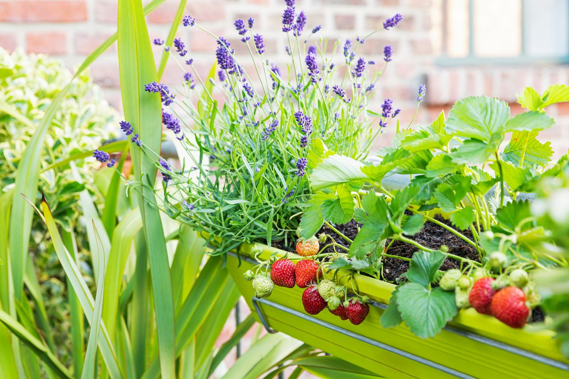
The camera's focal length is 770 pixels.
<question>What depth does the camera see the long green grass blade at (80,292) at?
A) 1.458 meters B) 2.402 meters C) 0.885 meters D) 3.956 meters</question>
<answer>C</answer>
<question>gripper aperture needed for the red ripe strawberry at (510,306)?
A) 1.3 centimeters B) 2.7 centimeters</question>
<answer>B</answer>
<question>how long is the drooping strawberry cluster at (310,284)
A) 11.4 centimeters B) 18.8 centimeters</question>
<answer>A</answer>
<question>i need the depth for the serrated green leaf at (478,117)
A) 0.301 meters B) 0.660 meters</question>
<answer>B</answer>
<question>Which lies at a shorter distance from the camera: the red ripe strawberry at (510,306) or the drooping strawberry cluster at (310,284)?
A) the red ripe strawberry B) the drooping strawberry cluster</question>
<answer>A</answer>
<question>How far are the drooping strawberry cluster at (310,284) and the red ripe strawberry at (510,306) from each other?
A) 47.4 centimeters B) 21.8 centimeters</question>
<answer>B</answer>
